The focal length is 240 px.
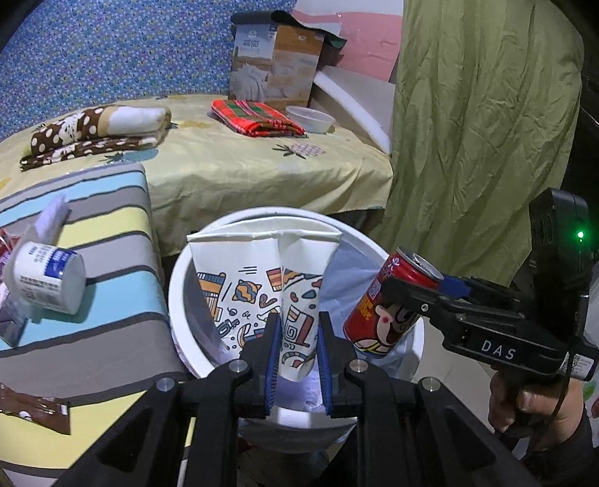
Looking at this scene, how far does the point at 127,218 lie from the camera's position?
0.22m

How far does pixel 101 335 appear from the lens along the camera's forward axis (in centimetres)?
12.3

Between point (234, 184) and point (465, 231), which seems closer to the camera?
point (234, 184)

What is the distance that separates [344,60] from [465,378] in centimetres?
164.2

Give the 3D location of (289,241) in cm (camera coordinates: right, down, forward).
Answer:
(-0.4, -0.1, 10.0)

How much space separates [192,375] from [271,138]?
2.459ft

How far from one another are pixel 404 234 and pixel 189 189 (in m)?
0.78

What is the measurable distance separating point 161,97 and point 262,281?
1.38m

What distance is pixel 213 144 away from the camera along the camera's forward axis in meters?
0.61

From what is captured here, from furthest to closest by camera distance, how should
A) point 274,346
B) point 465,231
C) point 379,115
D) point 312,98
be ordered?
point 312,98 > point 379,115 > point 465,231 > point 274,346

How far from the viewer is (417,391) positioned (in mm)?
62

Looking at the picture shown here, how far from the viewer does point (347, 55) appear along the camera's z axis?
0.99m

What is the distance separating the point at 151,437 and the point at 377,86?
1.19 meters

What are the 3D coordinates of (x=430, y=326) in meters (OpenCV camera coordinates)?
(0.573, 0.354, 0.894)

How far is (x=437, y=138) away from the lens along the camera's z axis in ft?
2.41

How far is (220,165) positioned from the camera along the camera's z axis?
1.725ft

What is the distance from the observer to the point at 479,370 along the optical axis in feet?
2.42

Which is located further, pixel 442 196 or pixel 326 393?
pixel 442 196

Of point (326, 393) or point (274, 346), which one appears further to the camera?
point (274, 346)

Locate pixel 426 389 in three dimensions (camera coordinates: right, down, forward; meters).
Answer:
(0.042, 0.046, 0.059)

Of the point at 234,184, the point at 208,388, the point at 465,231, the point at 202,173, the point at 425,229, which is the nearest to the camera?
the point at 208,388

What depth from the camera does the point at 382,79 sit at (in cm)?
88.9

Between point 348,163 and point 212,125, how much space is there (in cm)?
49.0
